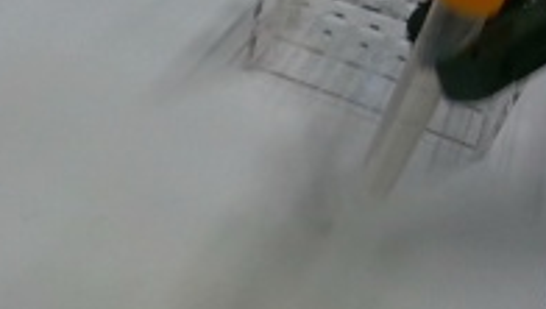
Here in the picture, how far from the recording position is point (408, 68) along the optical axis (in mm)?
211

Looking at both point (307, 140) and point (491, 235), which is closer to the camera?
point (491, 235)

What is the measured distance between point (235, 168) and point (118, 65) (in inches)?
4.33

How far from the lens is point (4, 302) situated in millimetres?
243

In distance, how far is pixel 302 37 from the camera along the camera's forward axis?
0.36m

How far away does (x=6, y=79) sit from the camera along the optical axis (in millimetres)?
345

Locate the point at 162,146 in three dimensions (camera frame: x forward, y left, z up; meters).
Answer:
(0.328, 0.061, 0.004)

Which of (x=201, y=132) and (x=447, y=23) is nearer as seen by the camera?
(x=447, y=23)

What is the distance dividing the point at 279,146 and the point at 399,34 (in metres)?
0.09

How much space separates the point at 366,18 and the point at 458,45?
0.15 metres

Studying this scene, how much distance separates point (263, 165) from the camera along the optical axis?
1.082ft

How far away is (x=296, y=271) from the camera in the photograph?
284mm

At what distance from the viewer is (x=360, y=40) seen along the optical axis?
0.35m

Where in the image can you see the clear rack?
[366,29]

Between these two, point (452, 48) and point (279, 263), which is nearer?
point (452, 48)

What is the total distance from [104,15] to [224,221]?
19.3cm

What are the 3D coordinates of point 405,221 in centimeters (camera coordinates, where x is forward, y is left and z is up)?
(31.9, -6.7, -3.5)

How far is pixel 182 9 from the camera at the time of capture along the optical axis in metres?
0.43
